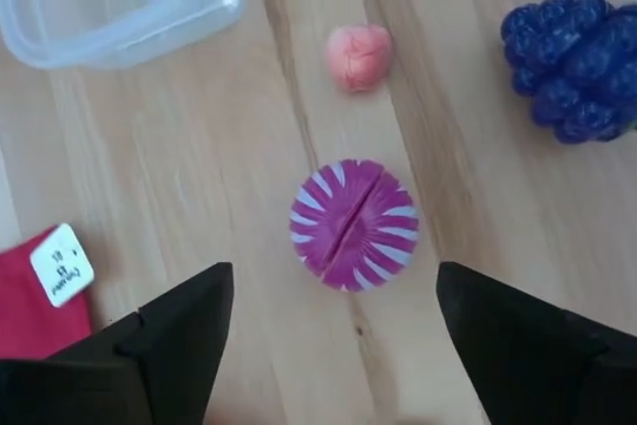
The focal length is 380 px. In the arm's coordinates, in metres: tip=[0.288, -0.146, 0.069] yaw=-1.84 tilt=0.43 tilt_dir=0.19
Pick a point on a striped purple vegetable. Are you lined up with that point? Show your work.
Striped purple vegetable: at (354, 218)
Where the gripper would land: (351, 269)
Error right in the picture ~ 0.002 m
Error up in the picture ~ 0.019 m
Picture right, in the arm's axes = (cos(yaw), sin(yaw)) = (cos(-1.84), sin(-1.84)) = (-0.266, -0.964)
Picture up, in the arm's axes = (-sin(yaw), cos(yaw)) = (0.964, -0.266)
Move = error right * picture right + error up * picture up = 0.002 * (-0.266, -0.964) + 0.019 * (0.964, -0.266) = (0.018, -0.007) m
Goal = tip + move = (0.288, -0.146) + (0.018, -0.007) = (0.306, -0.153) m
Distance to move = sqrt(0.018**2 + (-0.007)**2) = 0.019 m
Lined up (within 0.02 m)? 0.019 < 0.02, so yes
